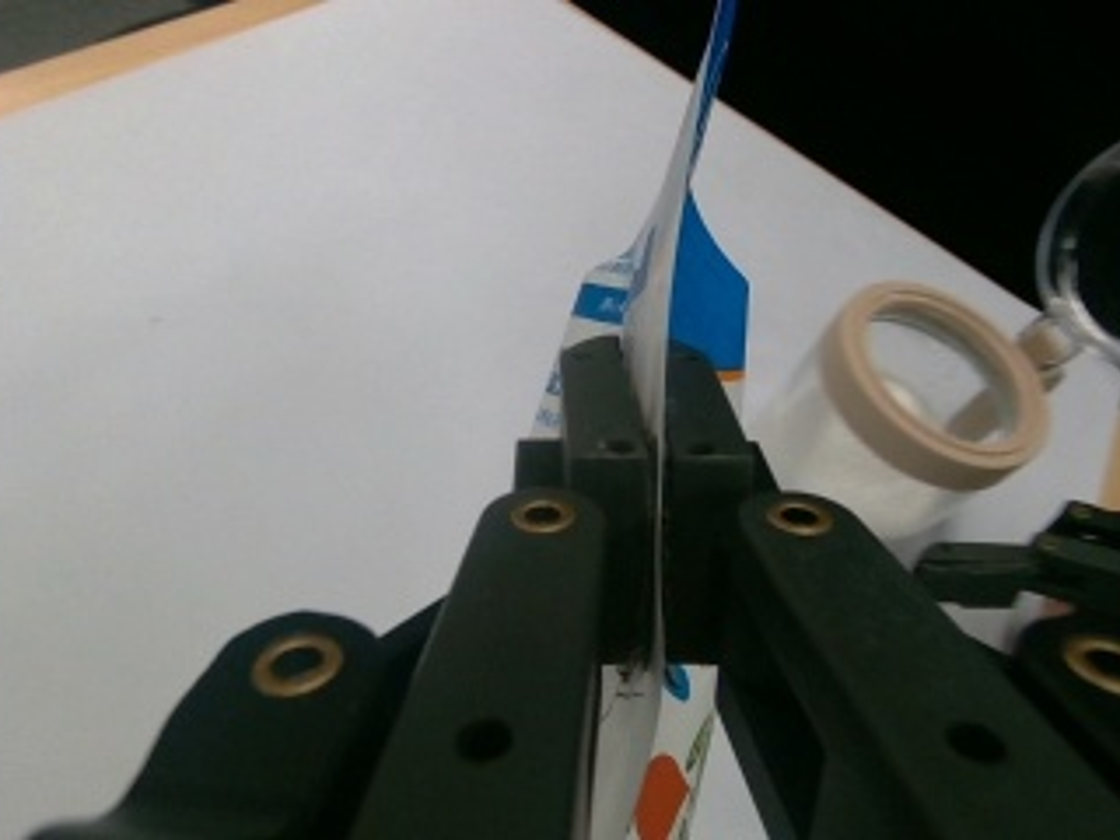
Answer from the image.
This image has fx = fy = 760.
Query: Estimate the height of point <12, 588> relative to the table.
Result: 0 millimeters
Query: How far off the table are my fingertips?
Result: 169 millimeters
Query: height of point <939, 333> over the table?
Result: 85 millimeters
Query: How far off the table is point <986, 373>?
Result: 84 millimeters
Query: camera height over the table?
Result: 256 millimeters
